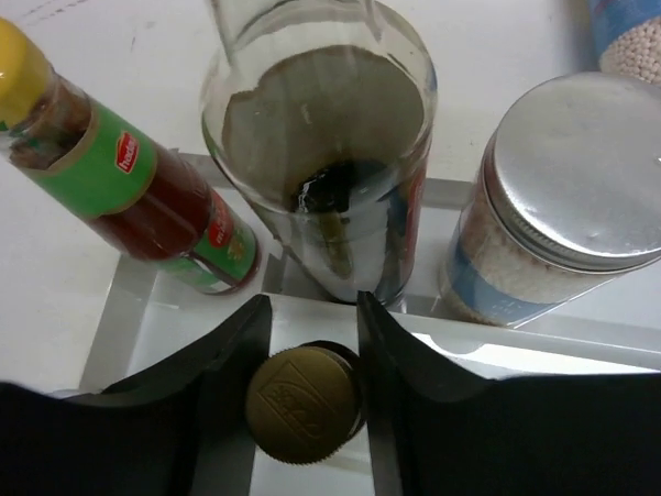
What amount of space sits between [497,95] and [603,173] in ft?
0.69

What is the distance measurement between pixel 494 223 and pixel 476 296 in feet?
0.22

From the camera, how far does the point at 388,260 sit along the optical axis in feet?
0.56

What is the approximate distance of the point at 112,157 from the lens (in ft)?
0.48

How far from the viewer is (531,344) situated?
24.4 cm

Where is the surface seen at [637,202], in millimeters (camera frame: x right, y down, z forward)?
(80, -12, 111)

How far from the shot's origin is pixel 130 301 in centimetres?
27.3

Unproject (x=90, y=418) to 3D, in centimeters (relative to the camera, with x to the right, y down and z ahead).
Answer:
(-2.4, 1.7, 4.3)

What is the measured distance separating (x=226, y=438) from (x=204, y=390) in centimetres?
2.0

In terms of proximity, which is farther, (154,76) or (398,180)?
(154,76)

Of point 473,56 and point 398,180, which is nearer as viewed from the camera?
point 398,180

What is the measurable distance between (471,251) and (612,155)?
0.06 meters

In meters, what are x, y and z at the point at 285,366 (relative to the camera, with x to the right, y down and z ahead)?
(-0.010, 0.028, 0.100)

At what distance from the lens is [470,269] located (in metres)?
0.18

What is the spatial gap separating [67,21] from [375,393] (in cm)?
45.8

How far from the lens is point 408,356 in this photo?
0.290ft

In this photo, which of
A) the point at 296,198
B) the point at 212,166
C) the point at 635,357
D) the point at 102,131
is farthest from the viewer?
the point at 212,166

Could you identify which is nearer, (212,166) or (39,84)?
(39,84)

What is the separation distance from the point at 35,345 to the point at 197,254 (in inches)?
6.77

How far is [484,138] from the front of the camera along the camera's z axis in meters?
0.29

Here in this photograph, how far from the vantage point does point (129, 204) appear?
16.2cm

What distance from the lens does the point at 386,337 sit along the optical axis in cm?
10.1

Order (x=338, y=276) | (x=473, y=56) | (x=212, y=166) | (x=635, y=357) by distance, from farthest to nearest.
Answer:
(x=473, y=56) > (x=212, y=166) > (x=635, y=357) > (x=338, y=276)
